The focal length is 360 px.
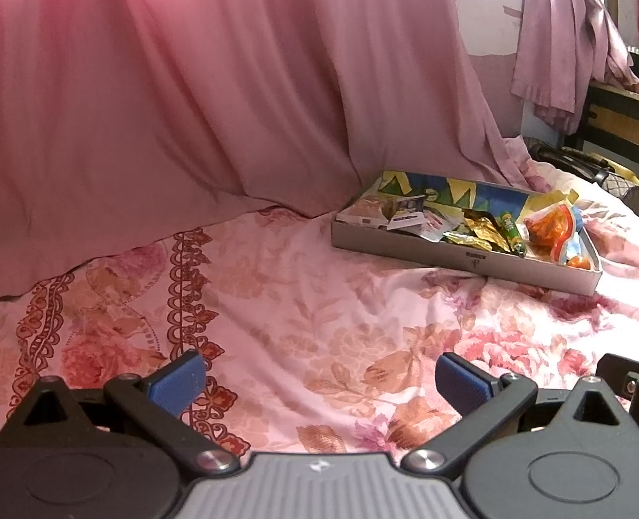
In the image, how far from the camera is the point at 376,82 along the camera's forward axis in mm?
597

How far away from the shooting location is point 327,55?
1.702ft

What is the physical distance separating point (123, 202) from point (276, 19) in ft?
1.248

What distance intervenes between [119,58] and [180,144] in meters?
0.180

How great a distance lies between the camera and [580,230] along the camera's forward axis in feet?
1.441

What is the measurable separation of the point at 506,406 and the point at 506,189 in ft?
1.970

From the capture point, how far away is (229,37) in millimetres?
452

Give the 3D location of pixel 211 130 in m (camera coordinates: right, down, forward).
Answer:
(-0.167, -0.200, 0.516)

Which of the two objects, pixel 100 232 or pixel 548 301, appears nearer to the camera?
pixel 548 301

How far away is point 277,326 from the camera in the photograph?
33.2 centimetres

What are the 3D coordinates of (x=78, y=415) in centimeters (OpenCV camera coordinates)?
(-5.6, 3.6, 6.4)

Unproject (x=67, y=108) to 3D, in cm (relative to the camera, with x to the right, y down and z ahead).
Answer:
(-38.1, -23.0, 41.2)

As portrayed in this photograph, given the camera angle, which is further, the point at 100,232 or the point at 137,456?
the point at 100,232

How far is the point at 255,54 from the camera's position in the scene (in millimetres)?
493

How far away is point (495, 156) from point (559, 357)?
0.468 metres

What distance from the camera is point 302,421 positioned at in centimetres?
24.4

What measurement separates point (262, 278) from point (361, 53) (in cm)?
43.3

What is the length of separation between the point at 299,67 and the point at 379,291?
407 millimetres

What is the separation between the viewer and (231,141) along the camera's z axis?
0.525 meters

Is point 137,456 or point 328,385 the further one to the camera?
point 328,385

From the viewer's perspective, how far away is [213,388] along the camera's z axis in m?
0.266

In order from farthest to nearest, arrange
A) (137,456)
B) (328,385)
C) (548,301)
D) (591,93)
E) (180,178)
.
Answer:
1. (591,93)
2. (180,178)
3. (548,301)
4. (328,385)
5. (137,456)

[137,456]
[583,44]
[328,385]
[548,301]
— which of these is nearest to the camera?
[137,456]
